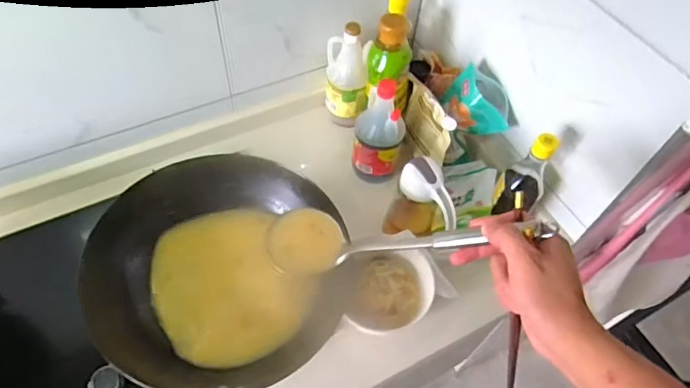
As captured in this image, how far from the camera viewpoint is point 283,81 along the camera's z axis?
1017 mm

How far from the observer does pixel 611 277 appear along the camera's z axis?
992mm

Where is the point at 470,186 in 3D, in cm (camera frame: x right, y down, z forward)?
(22.9, -1.3, 90.9)

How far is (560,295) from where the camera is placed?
412 mm

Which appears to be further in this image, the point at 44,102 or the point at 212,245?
the point at 44,102

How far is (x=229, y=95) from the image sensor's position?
0.974 meters

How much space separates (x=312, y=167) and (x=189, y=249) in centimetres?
44.2

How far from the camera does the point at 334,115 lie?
105.0 cm

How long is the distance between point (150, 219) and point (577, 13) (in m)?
0.660

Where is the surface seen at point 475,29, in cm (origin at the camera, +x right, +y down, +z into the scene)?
(23.6, -29.9, 90.6)

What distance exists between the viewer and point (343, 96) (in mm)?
991

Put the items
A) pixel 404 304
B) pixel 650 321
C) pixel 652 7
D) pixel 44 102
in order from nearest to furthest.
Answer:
pixel 652 7
pixel 404 304
pixel 44 102
pixel 650 321

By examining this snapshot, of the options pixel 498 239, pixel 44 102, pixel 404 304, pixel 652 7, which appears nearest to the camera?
pixel 498 239

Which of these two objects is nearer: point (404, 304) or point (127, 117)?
point (404, 304)

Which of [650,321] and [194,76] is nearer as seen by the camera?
[194,76]

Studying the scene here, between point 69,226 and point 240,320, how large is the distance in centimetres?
49.4

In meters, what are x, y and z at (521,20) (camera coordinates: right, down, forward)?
(0.286, -0.280, 0.807)

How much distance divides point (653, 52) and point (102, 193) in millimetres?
924

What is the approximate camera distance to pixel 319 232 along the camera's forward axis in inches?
24.78

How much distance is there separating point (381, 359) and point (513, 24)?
1.896 feet

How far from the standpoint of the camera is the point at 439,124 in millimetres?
891

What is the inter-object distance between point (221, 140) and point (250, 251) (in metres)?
0.375

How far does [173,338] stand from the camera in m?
0.640
